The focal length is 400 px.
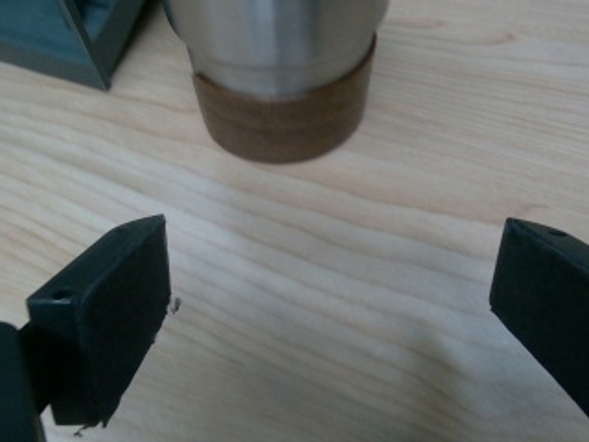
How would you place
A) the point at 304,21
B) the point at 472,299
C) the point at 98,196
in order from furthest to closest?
the point at 98,196, the point at 472,299, the point at 304,21

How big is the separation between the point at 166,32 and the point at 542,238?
0.19 m

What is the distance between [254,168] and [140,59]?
87 mm

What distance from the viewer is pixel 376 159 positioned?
0.15m

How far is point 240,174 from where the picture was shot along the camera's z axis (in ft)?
0.49

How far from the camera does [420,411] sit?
107 millimetres

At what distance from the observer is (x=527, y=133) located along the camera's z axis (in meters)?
0.16

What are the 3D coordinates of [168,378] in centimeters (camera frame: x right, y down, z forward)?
(-3.6, 4.4, 11.2)

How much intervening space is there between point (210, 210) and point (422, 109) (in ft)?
0.31

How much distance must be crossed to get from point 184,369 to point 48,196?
85 millimetres

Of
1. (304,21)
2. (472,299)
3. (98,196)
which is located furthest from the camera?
(98,196)

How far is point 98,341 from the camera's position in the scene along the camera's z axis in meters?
0.06

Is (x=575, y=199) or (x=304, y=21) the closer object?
(x=304, y=21)

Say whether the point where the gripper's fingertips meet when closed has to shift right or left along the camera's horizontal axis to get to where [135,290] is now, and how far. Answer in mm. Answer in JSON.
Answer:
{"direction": "left", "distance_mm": 37}

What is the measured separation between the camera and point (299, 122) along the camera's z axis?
0.437ft

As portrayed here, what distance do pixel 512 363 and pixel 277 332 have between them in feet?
0.22

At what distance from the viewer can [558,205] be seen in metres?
0.14

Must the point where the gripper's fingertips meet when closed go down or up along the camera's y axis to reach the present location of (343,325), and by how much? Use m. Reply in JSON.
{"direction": "down", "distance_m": 0.025}

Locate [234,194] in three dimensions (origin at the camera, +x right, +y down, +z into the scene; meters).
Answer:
(-0.022, -0.010, 0.144)

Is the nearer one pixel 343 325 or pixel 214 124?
pixel 343 325

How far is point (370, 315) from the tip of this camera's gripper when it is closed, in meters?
0.03

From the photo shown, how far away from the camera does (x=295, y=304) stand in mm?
123

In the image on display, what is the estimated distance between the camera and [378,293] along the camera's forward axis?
124 millimetres

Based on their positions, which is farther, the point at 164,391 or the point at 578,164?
the point at 578,164

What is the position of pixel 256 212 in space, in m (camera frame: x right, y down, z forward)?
(-0.013, -0.003, 0.140)

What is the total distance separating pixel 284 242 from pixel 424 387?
0.197 feet

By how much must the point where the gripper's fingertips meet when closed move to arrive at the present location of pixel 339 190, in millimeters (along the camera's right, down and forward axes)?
(9, -17, 32)
